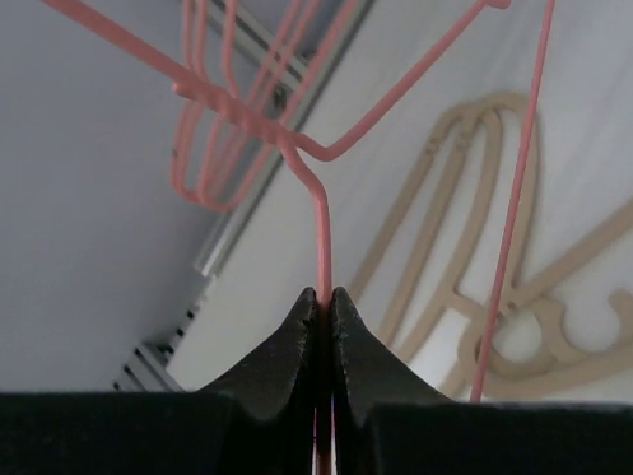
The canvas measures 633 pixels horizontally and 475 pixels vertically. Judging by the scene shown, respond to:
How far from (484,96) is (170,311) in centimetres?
53.7

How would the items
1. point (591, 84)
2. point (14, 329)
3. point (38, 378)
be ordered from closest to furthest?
point (591, 84) < point (14, 329) < point (38, 378)

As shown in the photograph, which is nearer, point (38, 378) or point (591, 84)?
point (591, 84)

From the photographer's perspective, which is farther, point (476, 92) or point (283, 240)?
point (283, 240)

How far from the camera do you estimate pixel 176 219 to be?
70.8 centimetres

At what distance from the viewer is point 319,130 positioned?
0.70 m

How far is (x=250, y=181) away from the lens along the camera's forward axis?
70.6 centimetres

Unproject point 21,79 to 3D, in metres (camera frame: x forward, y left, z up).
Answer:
(0.515, 0.302, 0.162)

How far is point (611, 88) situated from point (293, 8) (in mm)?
428

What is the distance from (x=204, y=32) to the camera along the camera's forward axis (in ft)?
1.93

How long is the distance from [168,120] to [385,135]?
276 mm

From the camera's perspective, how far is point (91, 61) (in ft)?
1.81

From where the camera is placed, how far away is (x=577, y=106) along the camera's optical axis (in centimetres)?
49.5

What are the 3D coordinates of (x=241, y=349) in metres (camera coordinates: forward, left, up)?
(0.646, 0.096, -0.143)

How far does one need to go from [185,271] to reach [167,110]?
24.5 centimetres

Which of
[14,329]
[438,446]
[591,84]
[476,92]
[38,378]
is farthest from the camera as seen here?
[38,378]

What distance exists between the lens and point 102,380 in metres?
0.74

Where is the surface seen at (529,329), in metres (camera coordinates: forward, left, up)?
(0.450, -0.195, -0.084)

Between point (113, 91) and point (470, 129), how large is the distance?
410mm

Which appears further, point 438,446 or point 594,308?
point 594,308

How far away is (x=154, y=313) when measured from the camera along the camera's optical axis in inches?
29.60

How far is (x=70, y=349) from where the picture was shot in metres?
0.69

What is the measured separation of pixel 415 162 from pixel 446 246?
115 mm
